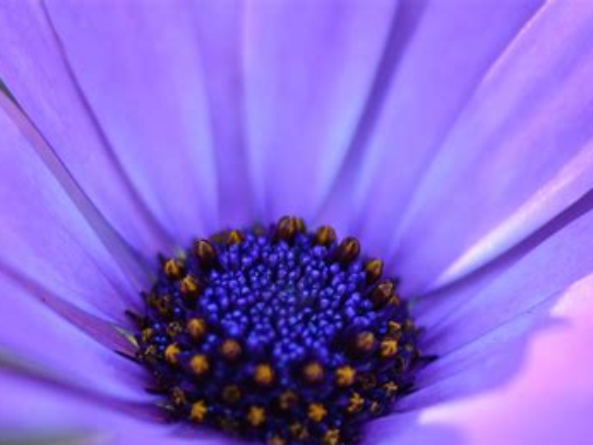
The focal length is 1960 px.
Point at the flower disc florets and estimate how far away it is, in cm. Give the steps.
Location: (276, 338)
Endpoints: (132, 314), (420, 358)
Span in the image = √((420 − 132)² + (358 − 314)²) = 291 px
Physical span ≈ 1.4 cm
Distance = focal length × physical span ÷ span in the image = 1960 × 1.4 ÷ 291 = 9.4 cm
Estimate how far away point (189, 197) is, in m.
0.10
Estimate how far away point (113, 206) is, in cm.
9.8
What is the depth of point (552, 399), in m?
0.07
